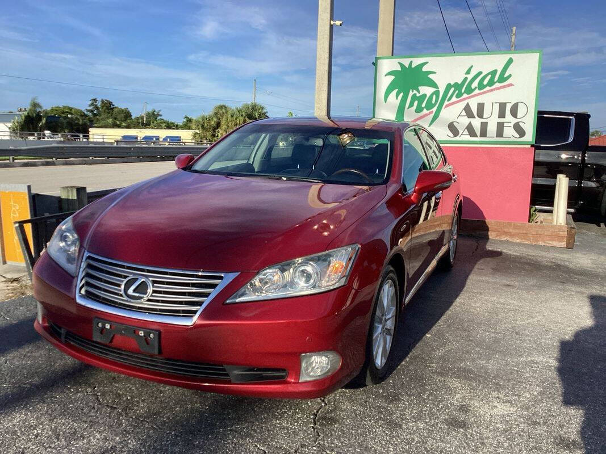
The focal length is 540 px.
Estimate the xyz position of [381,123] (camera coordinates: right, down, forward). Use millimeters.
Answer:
(668, -883, 4570)

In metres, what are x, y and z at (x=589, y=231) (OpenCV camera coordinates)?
(5.25, 0.08, 9.82)

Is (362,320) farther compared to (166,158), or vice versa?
(166,158)

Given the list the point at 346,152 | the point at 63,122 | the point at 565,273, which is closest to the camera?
the point at 346,152

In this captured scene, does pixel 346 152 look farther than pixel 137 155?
No

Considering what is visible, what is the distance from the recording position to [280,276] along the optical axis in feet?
8.33

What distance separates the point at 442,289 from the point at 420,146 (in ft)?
5.10

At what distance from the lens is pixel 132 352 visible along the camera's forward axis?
8.33ft

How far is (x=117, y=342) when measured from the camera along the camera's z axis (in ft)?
8.36

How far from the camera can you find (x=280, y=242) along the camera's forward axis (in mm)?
2662

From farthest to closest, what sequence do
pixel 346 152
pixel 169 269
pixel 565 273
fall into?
pixel 565 273
pixel 346 152
pixel 169 269

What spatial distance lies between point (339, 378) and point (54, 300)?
1513 mm

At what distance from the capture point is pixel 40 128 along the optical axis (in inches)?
2232

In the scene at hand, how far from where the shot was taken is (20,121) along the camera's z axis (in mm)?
56031

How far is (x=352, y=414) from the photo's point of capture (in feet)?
9.39

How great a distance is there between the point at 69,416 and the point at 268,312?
1.22 meters

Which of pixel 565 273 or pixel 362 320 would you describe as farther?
pixel 565 273

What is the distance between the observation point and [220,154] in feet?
14.6

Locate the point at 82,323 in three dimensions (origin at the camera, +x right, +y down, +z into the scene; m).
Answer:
(-1.09, 0.47, 2.64)

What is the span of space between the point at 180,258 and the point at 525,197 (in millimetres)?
7186

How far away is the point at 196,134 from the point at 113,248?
5231 cm

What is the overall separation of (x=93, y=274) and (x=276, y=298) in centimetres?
95

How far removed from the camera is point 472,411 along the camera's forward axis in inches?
116
